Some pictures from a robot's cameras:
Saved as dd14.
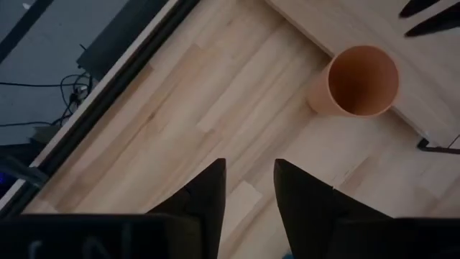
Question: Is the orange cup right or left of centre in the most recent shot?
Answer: Right.

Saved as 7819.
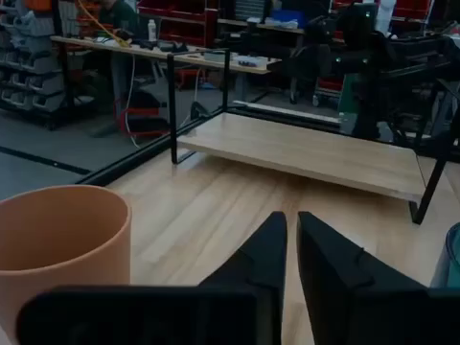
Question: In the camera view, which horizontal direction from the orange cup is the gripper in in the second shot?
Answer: Right.

